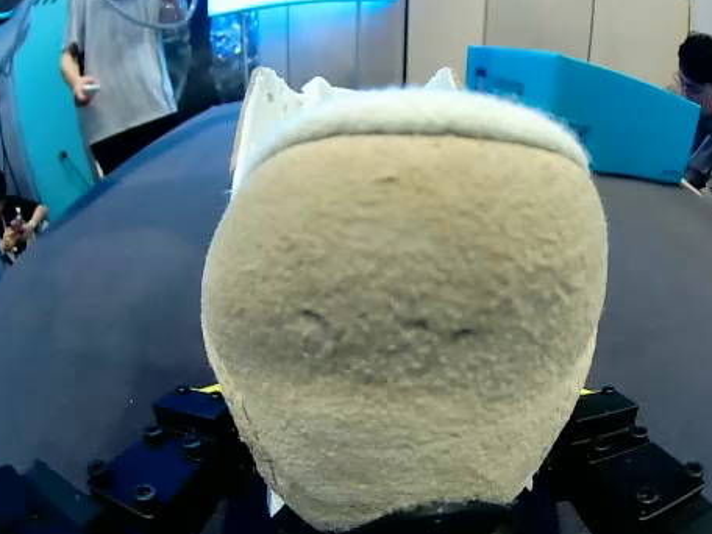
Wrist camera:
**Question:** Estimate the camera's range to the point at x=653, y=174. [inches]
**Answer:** 12.5 inches

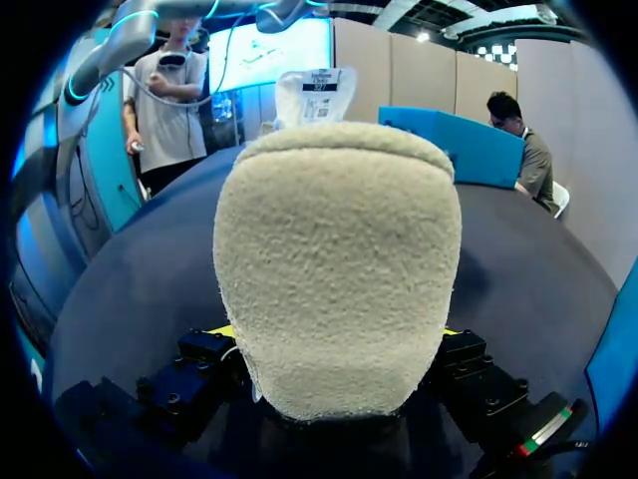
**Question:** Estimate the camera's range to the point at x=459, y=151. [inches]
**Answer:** 13.1 inches

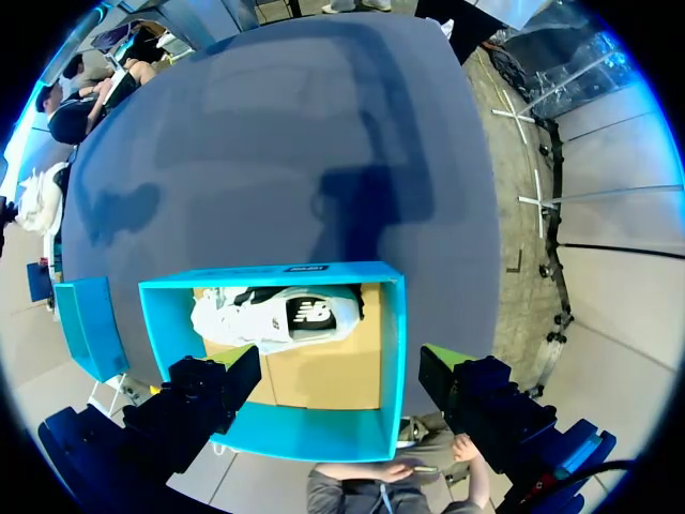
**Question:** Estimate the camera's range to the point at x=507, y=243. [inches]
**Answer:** 42.4 inches

